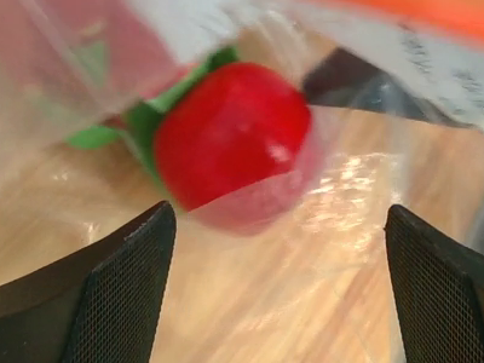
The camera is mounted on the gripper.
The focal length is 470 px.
gripper lateral delta to the round red fruit near (x=232, y=149):
2 cm to the left
gripper approach offset of the round red fruit near (x=232, y=149):
5 cm
